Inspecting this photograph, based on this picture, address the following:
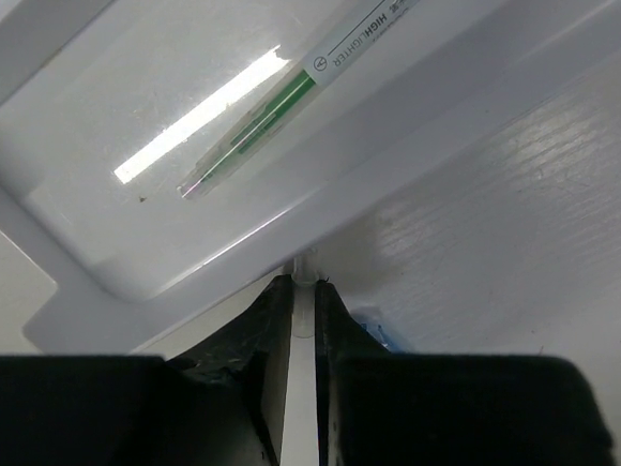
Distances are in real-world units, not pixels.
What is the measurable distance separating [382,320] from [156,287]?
8.4 centimetres

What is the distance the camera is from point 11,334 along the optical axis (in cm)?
16.8

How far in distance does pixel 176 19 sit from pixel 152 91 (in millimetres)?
21

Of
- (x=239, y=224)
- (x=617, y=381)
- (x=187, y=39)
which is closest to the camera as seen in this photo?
(x=187, y=39)

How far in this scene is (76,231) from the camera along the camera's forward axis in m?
0.146

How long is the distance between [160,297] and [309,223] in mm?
62

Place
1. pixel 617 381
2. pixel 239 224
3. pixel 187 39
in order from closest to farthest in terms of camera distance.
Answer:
pixel 187 39, pixel 239 224, pixel 617 381

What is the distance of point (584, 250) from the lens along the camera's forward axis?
0.466 feet

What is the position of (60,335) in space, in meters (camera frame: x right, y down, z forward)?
(-0.077, 0.032, 0.130)

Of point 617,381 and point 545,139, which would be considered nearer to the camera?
point 545,139

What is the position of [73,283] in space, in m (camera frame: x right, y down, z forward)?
(-0.081, 0.017, 0.145)

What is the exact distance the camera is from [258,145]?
5.19 inches

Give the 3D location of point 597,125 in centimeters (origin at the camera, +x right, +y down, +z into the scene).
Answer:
(8.8, -3.3, 12.6)

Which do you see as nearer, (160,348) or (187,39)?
(187,39)

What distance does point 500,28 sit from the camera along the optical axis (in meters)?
0.115

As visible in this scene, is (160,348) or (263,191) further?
(160,348)

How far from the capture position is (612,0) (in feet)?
0.367

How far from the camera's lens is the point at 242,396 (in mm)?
61

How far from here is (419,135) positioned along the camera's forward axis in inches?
5.04

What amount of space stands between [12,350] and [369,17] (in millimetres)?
183

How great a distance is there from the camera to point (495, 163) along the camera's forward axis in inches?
5.20

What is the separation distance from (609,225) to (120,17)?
166 millimetres

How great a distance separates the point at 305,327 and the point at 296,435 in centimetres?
5.9
